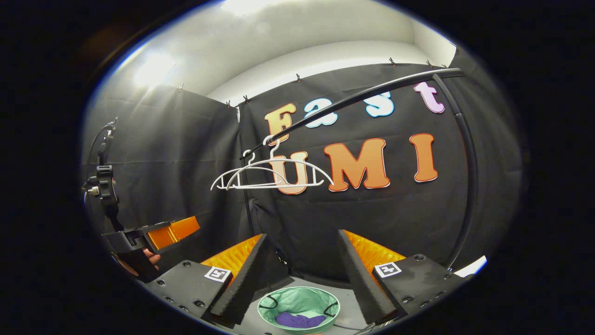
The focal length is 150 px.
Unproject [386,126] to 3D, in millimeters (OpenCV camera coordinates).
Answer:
(528, -304, 754)

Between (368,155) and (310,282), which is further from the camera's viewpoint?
(310,282)

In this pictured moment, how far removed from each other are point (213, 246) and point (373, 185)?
46.97 inches

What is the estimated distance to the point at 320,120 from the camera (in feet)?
3.11

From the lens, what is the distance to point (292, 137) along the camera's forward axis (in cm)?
104.0

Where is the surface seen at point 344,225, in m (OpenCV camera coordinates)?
(0.296, 0.395, 0.869)

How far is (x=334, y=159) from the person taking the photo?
2.958 feet

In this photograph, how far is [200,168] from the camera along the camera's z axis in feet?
2.98

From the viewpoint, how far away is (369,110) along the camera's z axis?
794mm

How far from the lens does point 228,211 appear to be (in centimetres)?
101.0

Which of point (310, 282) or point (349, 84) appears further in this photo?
point (310, 282)

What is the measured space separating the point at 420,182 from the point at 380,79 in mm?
818

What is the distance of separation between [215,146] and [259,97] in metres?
0.66

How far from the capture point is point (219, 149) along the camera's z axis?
107.0 centimetres

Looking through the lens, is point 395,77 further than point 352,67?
No

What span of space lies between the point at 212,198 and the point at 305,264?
97.3cm

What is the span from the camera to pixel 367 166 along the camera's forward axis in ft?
2.65

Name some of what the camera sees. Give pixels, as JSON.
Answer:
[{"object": "purple clothes", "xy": [297, 320]}, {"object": "green laundry hamper", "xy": [281, 298]}]
